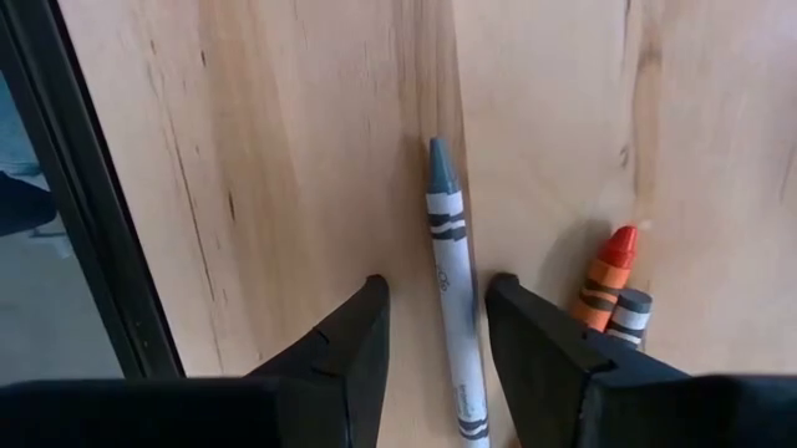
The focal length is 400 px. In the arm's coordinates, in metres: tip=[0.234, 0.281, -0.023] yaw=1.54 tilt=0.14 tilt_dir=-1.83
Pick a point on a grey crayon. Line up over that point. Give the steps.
Grey crayon: pixel (629, 317)
Where the gripper would land: (445, 293)
Gap right in the picture ≈ 0.039 m
Gap up in the picture ≈ 0.008 m, ignoring height (the point only appears below the landing spot because of the viewpoint)
Picture right, in the arm's axes = (cos(yaw), sin(yaw)) = (cos(1.54), sin(1.54)) = (0.031, 1.000)
Picture up, in the arm's axes = (-sin(yaw), cos(yaw)) = (-1.000, 0.031)
Move = gap right * picture right + gap up * picture up = 0.039 * (0.031, 1.000) + 0.008 * (-1.000, 0.031) = (-0.007, 0.039) m
Goal = tip + move = (0.234, 0.281) + (-0.007, 0.039) = (0.227, 0.320) m
Distance to move = sqrt((-0.007)^2 + 0.039^2) = 0.040 m
Lined up to begin with (within 0.02 m)? 0.040 >= 0.02, so no
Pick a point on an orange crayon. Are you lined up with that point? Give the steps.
Orange crayon: pixel (607, 273)
Where the gripper would land: (445, 293)
Gap right in the picture ≈ 0.032 m
Gap up in the picture ≈ 0.017 m
Picture right, in the arm's axes = (cos(yaw), sin(yaw)) = (cos(1.54), sin(1.54)) = (0.031, 1.000)
Picture up, in the arm's axes = (-sin(yaw), cos(yaw)) = (-1.000, 0.031)
Move = gap right * picture right + gap up * picture up = 0.032 * (0.031, 1.000) + 0.017 * (-1.000, 0.031) = (-0.016, 0.033) m
Goal = tip + move = (0.234, 0.281) + (-0.016, 0.033) = (0.218, 0.314) m
Distance to move = sqrt((-0.016)^2 + 0.033^2) = 0.037 m
Lined up (within 0.02 m)? 0.037 >= 0.02, so no
